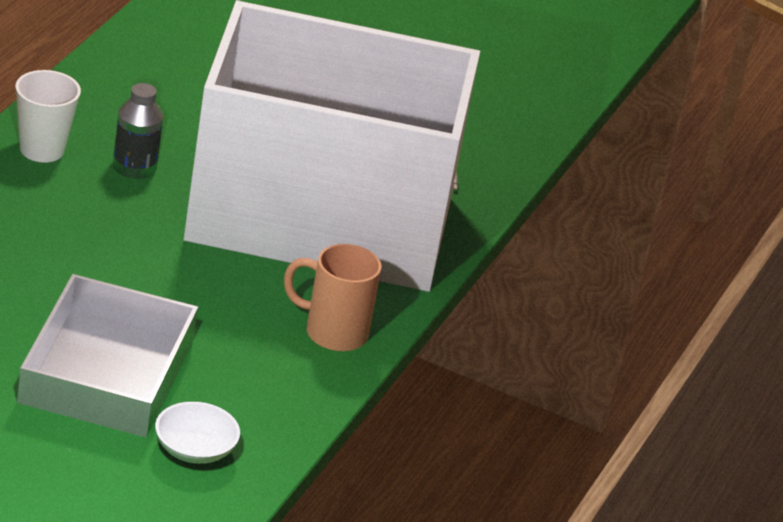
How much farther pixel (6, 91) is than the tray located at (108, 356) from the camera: 184 cm.
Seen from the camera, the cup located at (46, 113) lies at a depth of 369 cm.
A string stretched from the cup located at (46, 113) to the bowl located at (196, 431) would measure 53 cm.
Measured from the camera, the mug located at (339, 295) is 348 cm away.
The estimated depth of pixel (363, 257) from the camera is 353 cm.
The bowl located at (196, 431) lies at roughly 337 cm from the camera.
